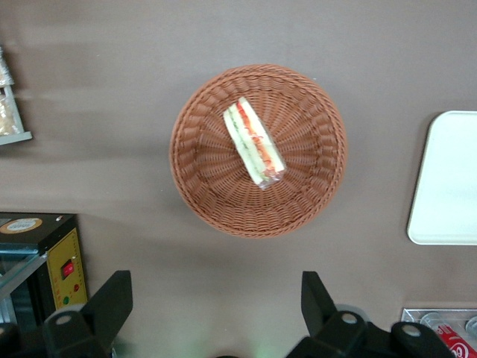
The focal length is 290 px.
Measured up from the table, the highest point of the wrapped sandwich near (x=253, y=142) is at 5 inches.
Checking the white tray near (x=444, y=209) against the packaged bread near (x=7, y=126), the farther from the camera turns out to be the white tray.
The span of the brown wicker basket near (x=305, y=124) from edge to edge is 11 inches.
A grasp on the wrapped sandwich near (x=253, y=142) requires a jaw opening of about 2 inches.
